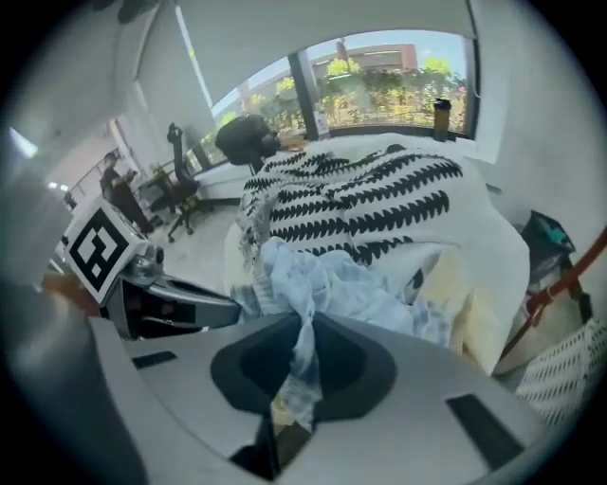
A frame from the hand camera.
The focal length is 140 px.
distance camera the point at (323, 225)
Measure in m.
Somewhere near 0.317 m.
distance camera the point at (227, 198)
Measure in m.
Somewhere near 1.335 m.
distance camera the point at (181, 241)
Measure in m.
Somewhere near 1.508 m.
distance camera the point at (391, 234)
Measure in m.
Somewhere near 0.229 m.
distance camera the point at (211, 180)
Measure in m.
Somewhere near 1.214 m.
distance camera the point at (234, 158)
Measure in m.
Somewhere near 0.802 m.
